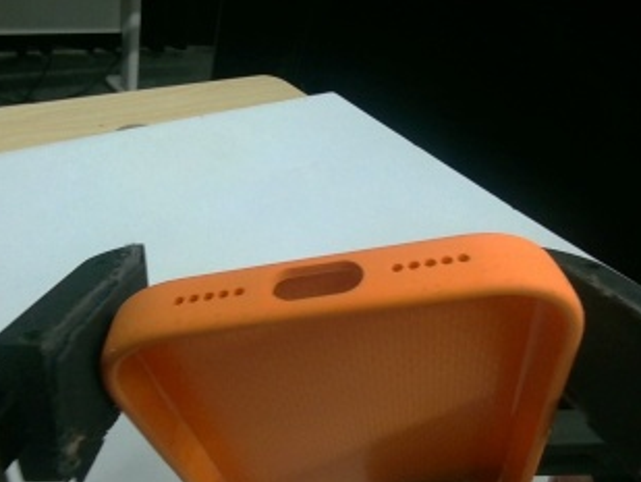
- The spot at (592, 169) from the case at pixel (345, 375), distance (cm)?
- approx. 91.4 centimeters
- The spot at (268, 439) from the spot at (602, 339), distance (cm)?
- approx. 6.7 centimeters
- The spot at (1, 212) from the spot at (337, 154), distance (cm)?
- approx. 27.7 centimeters
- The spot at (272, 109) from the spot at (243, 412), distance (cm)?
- approx. 41.4 centimeters
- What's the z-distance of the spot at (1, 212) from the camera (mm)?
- approx. 259 millimeters
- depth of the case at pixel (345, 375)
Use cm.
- approx. 8.2 centimeters
